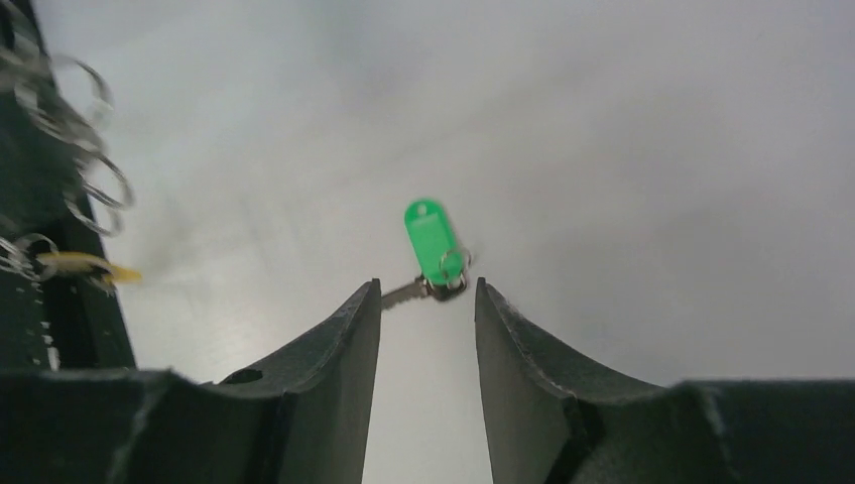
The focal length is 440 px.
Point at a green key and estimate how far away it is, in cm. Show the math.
Location: (441, 257)
Edge pixels: (420, 200), (450, 281)
Size in pixels = √((450 - 420)² + (281 - 200)²) = 86 px
Physical size ≈ 4.8 cm
Depth = focal length · physical size / size in pixels = 440 · 4.8 / 86 = 24.6 cm
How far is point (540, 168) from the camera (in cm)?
25.0
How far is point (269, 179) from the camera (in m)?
0.249
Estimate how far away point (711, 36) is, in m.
0.270
